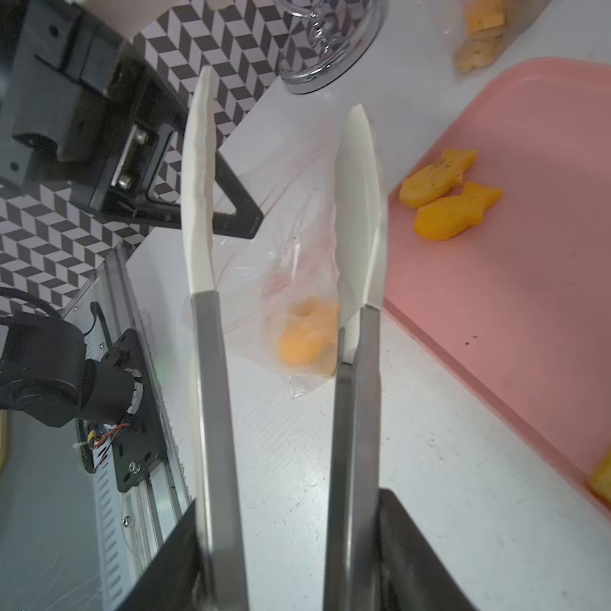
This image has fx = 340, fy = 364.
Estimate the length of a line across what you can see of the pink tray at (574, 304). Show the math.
Physical size ~ 28.7 cm
Edges: (560, 60), (560, 472)
Apparent size = 472 - 60 = 412 px
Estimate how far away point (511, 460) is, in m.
0.197
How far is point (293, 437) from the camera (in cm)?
27.8
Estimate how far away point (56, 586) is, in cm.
35.4
